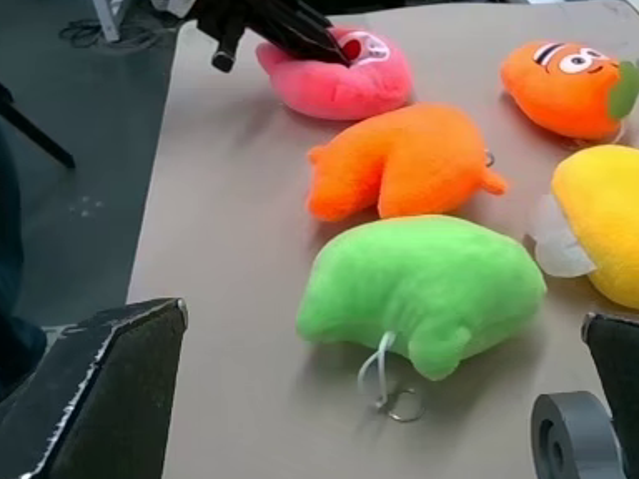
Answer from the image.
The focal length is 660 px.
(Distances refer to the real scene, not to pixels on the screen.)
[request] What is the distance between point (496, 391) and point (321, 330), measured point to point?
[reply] Going straight from point (496, 391) to point (321, 330) covers 81 mm.
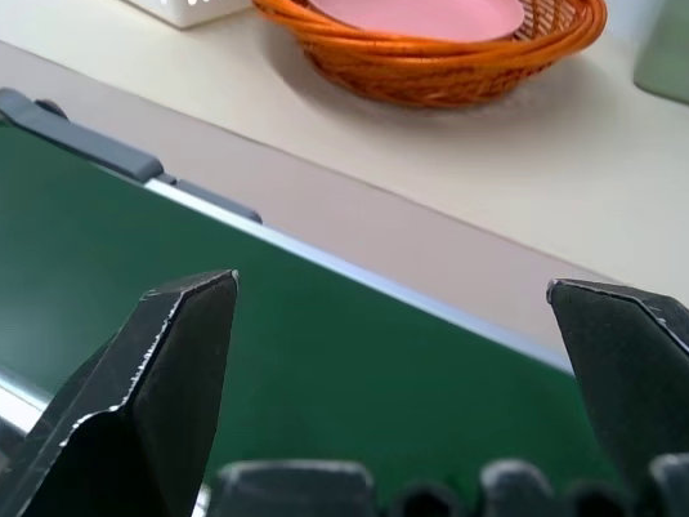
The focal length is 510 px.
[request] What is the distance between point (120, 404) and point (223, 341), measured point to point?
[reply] Going straight from point (120, 404) to point (223, 341) covers 33 mm.
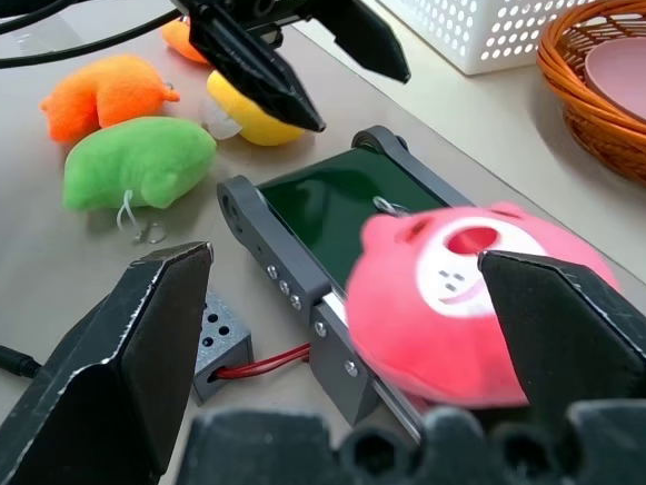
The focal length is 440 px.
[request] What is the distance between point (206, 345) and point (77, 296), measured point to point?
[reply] Going straight from point (206, 345) to point (77, 296) covers 97 mm.
